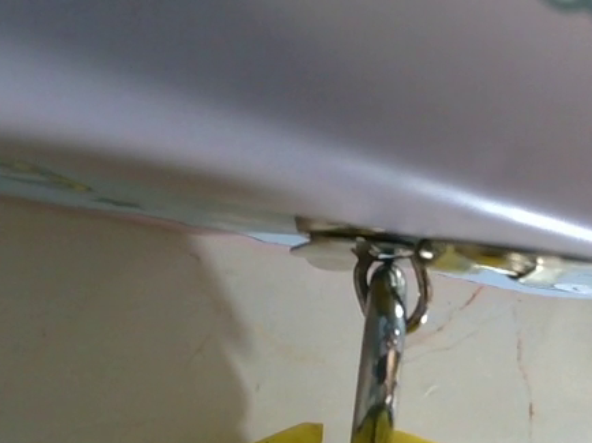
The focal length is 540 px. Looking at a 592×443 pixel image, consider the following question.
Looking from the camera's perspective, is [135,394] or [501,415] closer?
[135,394]

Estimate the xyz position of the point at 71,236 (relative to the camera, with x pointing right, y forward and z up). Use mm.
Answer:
(-34, 84, -2)

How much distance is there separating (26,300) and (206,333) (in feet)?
0.09

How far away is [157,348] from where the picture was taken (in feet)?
0.29

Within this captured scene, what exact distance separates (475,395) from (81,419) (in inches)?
3.21

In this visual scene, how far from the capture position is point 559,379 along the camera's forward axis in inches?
5.09

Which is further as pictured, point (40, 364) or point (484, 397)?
point (484, 397)

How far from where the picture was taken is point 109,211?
0.08 metres

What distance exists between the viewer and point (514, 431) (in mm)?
122

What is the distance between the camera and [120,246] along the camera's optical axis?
3.41 inches

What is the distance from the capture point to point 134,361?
0.283 ft

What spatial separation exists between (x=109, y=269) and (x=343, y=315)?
4.3 centimetres

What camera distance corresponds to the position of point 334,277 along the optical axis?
10.3 centimetres

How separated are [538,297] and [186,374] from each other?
0.284ft

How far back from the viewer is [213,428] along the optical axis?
0.09m

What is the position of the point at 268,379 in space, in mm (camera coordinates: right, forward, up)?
(-5, 96, -29)

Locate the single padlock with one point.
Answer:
[378, 352]
